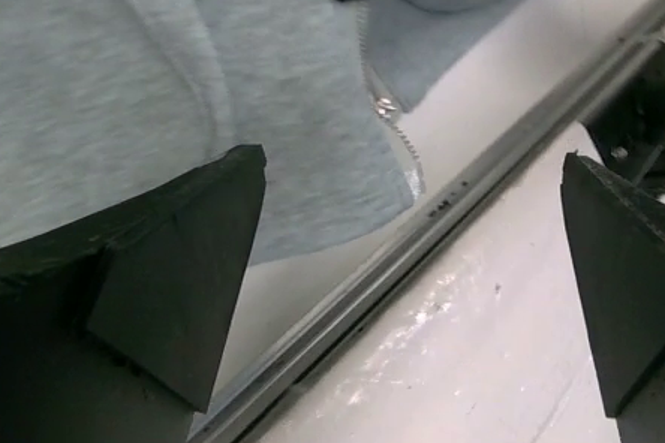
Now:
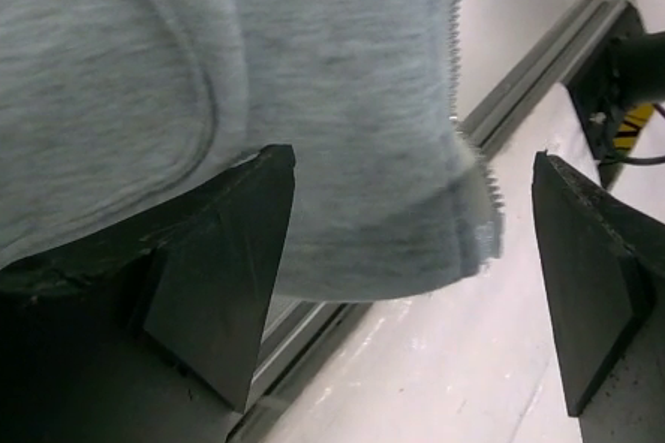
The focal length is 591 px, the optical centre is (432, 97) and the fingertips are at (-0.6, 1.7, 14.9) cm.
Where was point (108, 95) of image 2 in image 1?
[150, 127]
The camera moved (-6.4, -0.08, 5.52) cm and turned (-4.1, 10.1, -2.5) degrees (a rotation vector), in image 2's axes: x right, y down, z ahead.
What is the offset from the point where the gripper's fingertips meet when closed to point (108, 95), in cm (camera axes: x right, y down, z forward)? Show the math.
Match in image 1: (150, 127)
Lens distortion: small
Without the rotation = (150, 127) rotated by (4.1, -10.1, 2.5) degrees = (9, 69)
Shift in x = 9 - 108 = -99 px
Pixels from centre = 9 - 432 = -423 px
Depth = (focal length * move right - pixels from centre * move ahead) / shift = (591 * (-6.4) - (-423) * 5.52) / (-99) = (-3782.4 - (-2334.96)) / (-99) = -1447.44 / (-99) = 14.6 cm
Right of the camera = (x - centre x) * depth / focal length = (108 - 432) * 14.6 / 591 = -8.0 cm
Down from the camera = (y - centre y) * depth / focal length = (95 - 97) * 14.6 / 591 = 0.0 cm
From the fingertips = (right, down, depth) - fingertips = (-8.0, 0.0, 14.6) - (-0.6, 1.7, 14.9) = (-7.4, -1.7, -0.3) cm
Would the fingertips close on that exact spot? no
